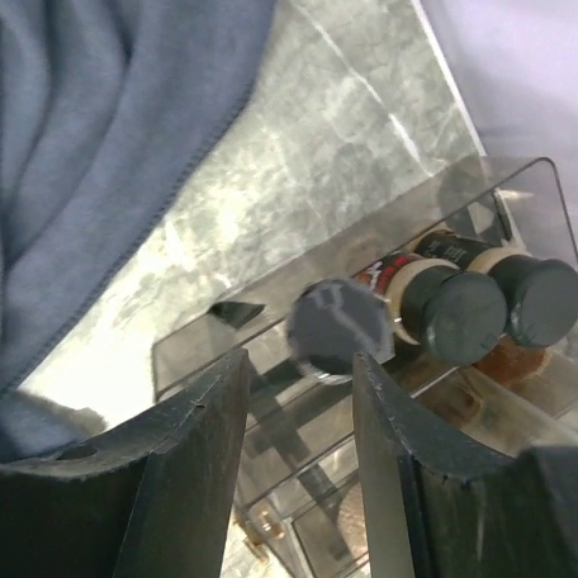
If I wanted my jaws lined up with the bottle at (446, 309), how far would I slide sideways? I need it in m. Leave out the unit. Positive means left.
-0.056
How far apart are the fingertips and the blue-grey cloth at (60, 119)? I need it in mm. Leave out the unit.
160
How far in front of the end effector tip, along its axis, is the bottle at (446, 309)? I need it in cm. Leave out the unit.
4.2
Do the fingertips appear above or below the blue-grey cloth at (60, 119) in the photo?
below
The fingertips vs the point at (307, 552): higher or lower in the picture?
higher
